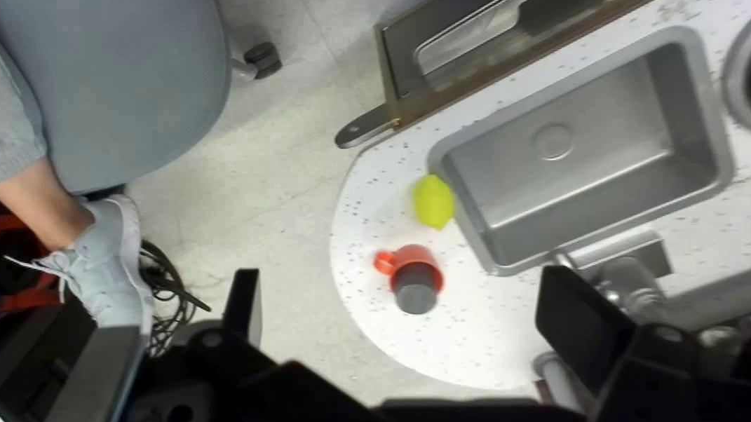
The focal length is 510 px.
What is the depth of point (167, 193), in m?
1.239
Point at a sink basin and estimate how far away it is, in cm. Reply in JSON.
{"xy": [573, 144], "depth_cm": 56.5}
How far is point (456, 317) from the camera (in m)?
0.623
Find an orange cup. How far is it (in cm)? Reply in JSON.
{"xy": [409, 255], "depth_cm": 56.6}
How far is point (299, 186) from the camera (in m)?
1.194
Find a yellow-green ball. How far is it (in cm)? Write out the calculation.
Location: (433, 201)
Edges: (415, 185), (450, 220)
Span in pixels = sqrt((450 - 415)^2 + (220 - 185)^2) = 49 px
Actual span ≈ 4.9 cm
Depth = focal length * actual span / span in pixels = 510 * 4.9 / 49 = 51.0 cm
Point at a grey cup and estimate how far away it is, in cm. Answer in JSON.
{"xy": [415, 299], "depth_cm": 52.4}
